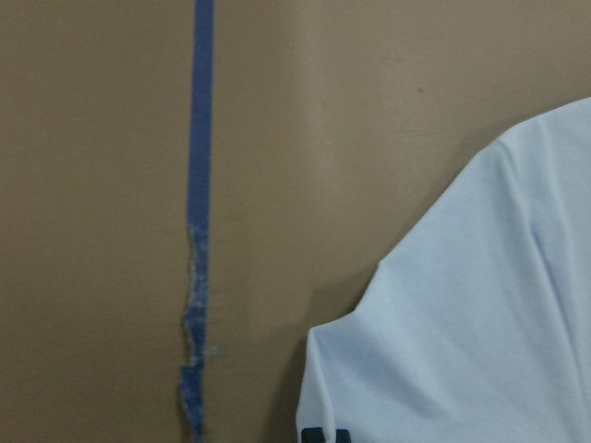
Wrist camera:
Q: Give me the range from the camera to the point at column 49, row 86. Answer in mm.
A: 189mm
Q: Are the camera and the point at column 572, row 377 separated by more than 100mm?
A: Yes
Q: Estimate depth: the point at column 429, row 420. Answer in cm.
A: 18cm
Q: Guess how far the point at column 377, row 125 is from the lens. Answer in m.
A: 0.22m
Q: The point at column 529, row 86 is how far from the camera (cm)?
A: 25cm
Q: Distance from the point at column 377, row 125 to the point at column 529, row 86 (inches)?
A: 4in
